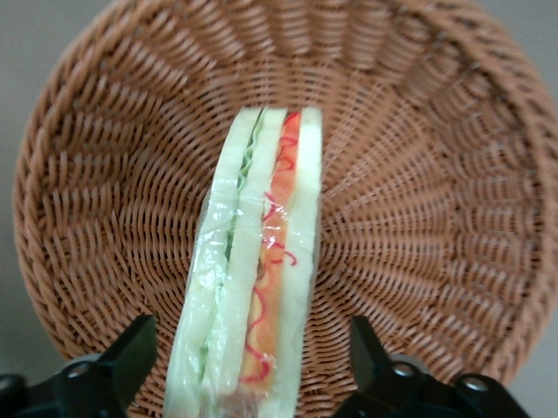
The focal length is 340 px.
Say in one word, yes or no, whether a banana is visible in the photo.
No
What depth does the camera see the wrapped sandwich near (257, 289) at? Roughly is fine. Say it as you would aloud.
thirteen centimetres
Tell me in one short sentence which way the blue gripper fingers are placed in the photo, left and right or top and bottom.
The gripper fingers are black, not blue, and they are at the left and right.
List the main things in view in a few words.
Wicker basket, wrapped sandwich, black gripper fingers
